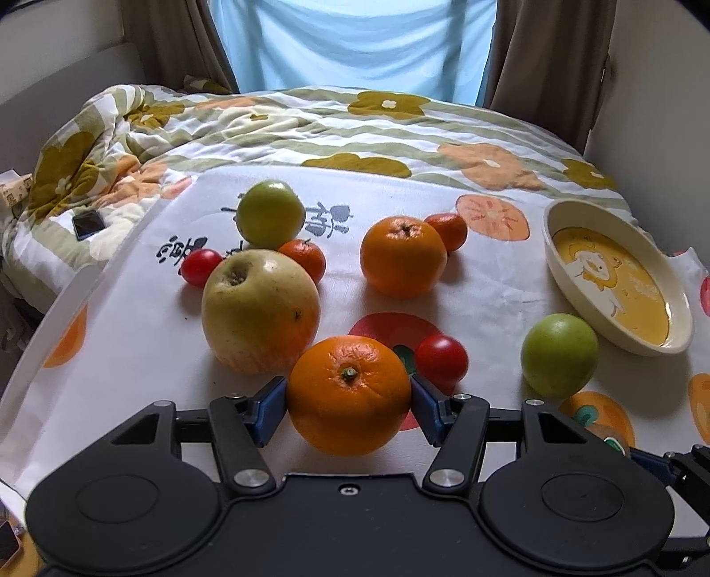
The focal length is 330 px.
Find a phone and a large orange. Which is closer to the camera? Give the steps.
Phone: at (87, 223), depth ≈ 60.2 cm
Large orange: at (349, 389), depth ≈ 11.9 cm
Compare the depths: 11.9 < 60.2
Closer: large orange
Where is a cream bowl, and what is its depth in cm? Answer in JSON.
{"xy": [563, 213], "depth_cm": 28.6}
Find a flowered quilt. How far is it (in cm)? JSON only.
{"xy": [136, 145], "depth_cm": 77.1}
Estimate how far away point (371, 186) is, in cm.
33.5
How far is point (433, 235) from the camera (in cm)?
22.0
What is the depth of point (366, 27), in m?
1.077
